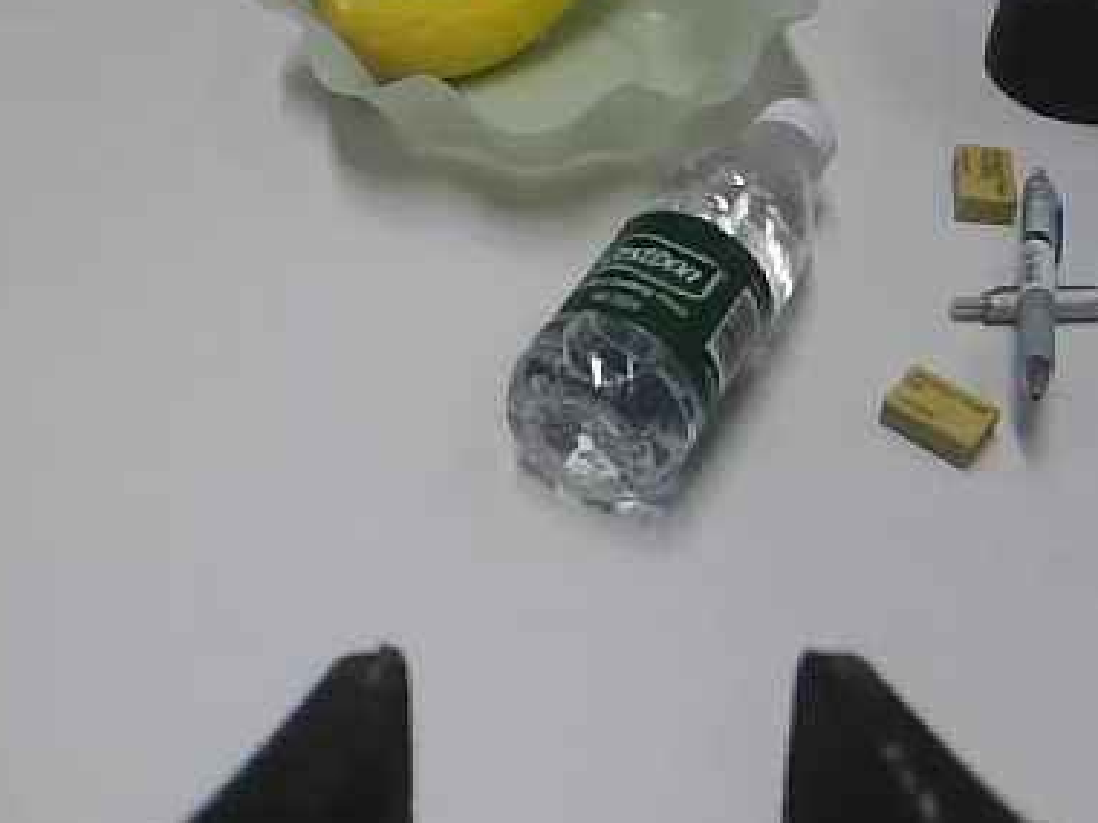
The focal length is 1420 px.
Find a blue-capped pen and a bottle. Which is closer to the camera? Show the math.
Blue-capped pen: pixel (1041, 215), depth ≈ 51.8 cm
Bottle: pixel (616, 382), depth ≈ 41.5 cm
Depths: 41.5 < 51.8
Answer: bottle
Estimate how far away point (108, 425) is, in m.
0.465
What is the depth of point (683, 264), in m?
0.439
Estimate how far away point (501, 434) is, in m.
0.464
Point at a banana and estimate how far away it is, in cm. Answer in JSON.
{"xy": [452, 33], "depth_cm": 57.3}
